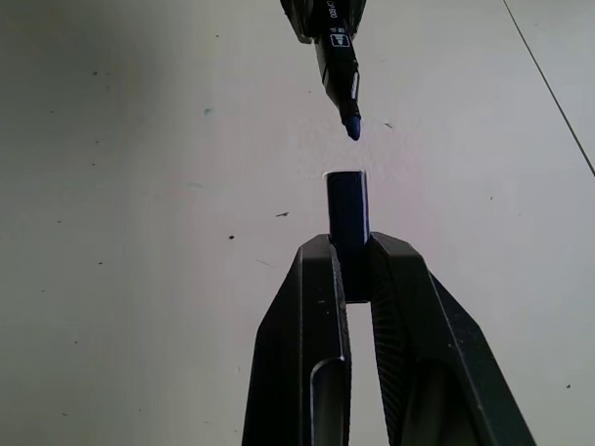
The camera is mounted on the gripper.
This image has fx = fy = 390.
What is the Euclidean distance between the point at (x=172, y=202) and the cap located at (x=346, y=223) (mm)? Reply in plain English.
Somewhere around 103mm.
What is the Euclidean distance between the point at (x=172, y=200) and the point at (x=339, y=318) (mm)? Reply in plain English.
Somewhere around 129mm.
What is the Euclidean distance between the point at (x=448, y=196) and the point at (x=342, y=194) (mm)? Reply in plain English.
Somewhere around 127mm.
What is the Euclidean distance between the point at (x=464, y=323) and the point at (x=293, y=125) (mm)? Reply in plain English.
Somewhere around 160mm.
